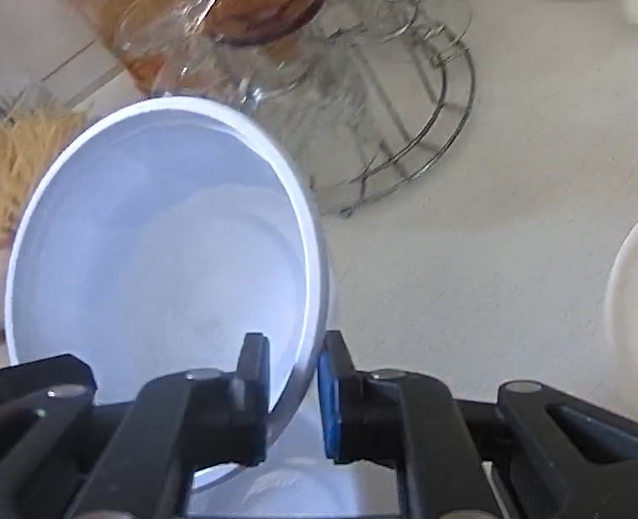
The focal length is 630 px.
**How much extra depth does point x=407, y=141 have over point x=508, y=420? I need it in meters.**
I'd say 0.269 m.

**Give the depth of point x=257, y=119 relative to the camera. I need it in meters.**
That's 0.307 m.

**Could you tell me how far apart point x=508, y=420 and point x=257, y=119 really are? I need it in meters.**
0.246 m

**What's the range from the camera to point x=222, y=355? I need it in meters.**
Depth: 0.185 m.

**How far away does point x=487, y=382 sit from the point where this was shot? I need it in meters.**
0.276 m, roughly.

